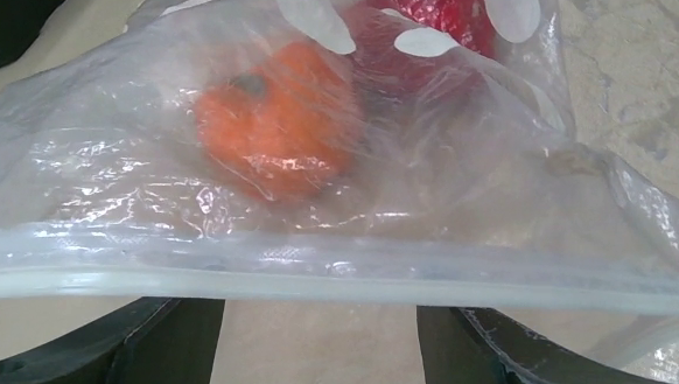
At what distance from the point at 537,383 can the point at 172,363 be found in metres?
0.07

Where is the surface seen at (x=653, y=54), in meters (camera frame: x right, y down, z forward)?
(0.166, -0.072, 0.261)

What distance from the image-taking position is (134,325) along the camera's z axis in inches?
3.68

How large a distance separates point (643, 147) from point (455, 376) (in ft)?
0.64

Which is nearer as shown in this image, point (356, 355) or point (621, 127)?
point (356, 355)

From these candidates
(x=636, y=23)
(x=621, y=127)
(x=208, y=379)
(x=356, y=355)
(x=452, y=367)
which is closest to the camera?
(x=452, y=367)

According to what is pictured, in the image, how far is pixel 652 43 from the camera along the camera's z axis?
26.4 centimetres

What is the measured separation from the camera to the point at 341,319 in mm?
229

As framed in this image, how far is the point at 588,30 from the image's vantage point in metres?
0.28

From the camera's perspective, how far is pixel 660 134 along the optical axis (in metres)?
0.24

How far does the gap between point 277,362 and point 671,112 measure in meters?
0.22

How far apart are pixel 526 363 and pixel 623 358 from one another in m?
0.15

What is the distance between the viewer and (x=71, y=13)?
0.38 metres

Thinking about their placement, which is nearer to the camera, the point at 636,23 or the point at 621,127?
the point at 621,127

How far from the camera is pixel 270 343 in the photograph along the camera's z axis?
231 mm

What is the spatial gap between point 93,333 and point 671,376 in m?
0.20

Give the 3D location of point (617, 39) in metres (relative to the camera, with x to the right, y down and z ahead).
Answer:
(0.151, -0.083, 0.270)

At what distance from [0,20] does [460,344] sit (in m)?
0.39

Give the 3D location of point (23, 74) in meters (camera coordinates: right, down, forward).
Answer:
(-0.227, -0.085, 0.361)

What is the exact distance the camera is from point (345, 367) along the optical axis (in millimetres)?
219

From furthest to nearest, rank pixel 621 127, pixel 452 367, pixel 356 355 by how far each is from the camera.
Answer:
1. pixel 621 127
2. pixel 356 355
3. pixel 452 367

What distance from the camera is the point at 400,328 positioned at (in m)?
0.22

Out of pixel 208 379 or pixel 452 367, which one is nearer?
pixel 452 367
